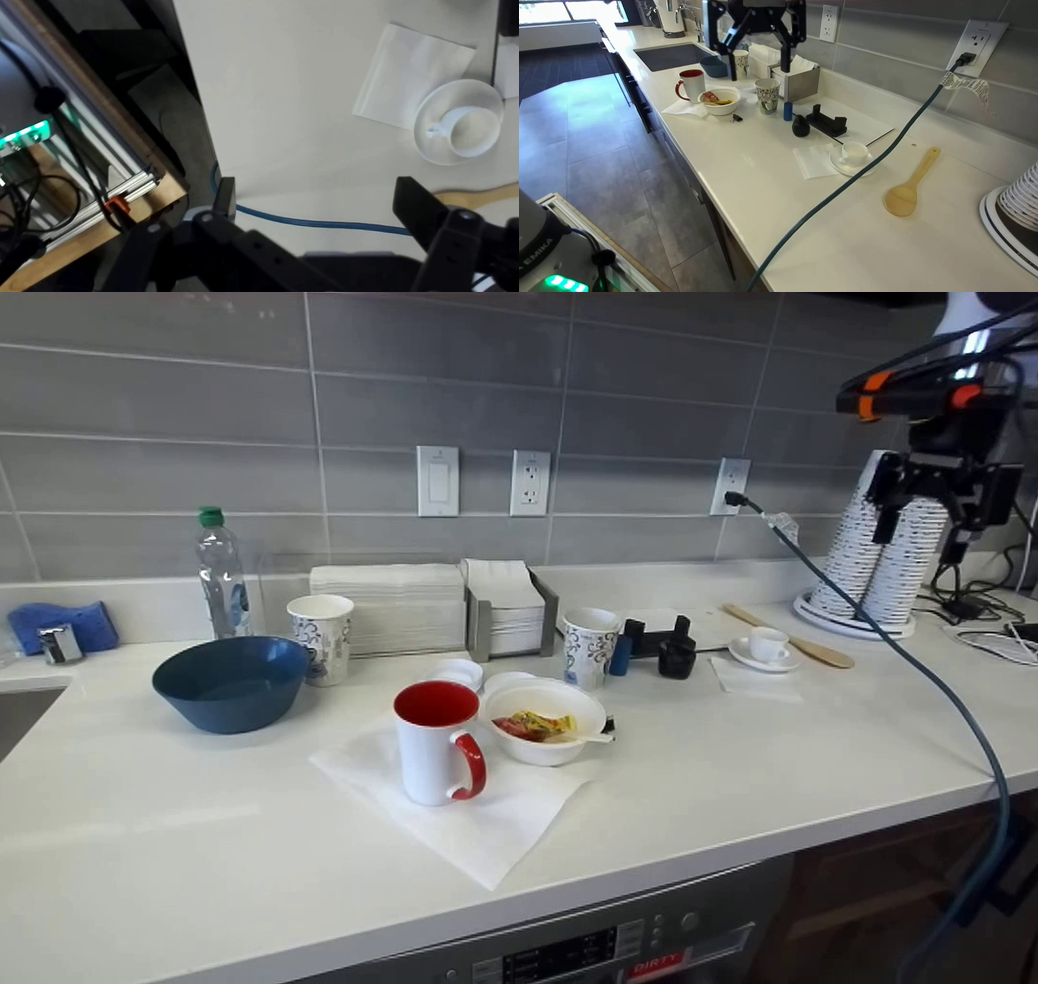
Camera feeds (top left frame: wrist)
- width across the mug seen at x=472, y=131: 8cm
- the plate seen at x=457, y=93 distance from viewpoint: 39cm
